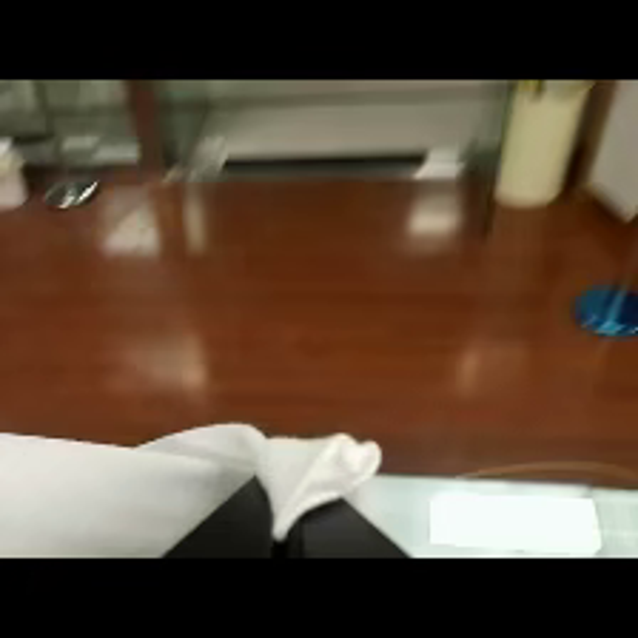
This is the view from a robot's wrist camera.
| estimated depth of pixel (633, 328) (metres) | 0.854 |
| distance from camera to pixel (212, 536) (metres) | 0.142 |
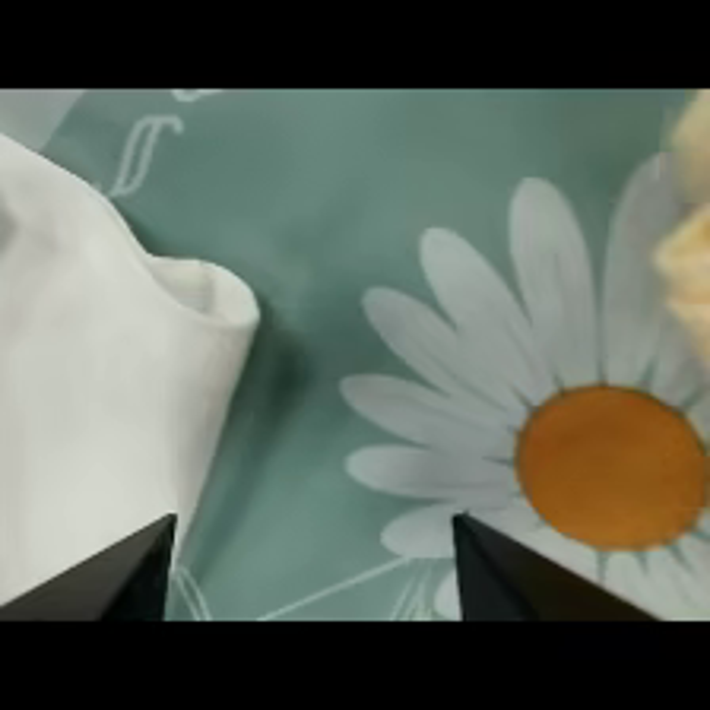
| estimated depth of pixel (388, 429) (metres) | 0.185 |
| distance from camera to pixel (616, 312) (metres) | 0.151 |
